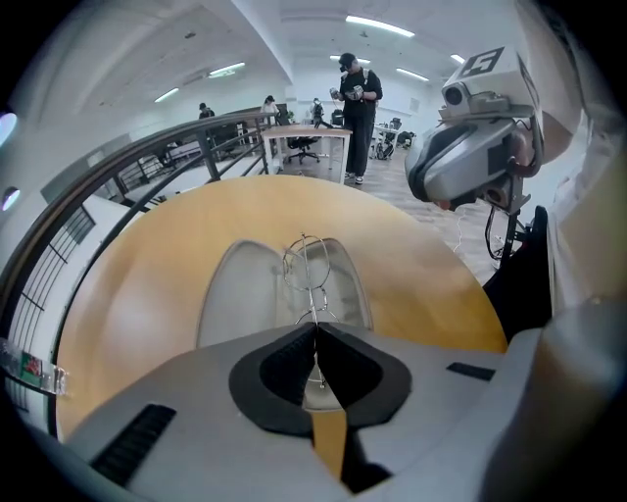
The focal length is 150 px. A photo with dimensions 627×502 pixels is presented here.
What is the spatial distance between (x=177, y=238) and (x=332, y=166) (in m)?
2.893

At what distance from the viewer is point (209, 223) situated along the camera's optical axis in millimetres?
260

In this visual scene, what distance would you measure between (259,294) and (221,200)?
0.291 meters

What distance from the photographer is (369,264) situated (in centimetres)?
20.0

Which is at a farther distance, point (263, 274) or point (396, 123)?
point (396, 123)

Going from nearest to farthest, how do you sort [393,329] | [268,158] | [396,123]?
[393,329]
[268,158]
[396,123]

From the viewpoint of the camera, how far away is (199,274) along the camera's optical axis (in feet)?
0.602

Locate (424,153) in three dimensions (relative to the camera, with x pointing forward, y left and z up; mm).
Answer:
(85, -83, 74)

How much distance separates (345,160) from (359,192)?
151.3 cm

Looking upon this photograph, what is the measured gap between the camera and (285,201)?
0.994ft

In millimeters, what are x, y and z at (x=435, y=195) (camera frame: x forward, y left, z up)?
(80, -81, 37)

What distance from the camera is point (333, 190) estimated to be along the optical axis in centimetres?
33.9

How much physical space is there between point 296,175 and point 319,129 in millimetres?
999

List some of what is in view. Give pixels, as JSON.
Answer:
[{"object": "open glasses case", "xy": [230, 300]}]

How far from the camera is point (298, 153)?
2762 millimetres

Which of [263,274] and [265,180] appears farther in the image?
[265,180]

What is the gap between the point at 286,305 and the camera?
0.506 ft

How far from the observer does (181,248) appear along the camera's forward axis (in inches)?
8.45
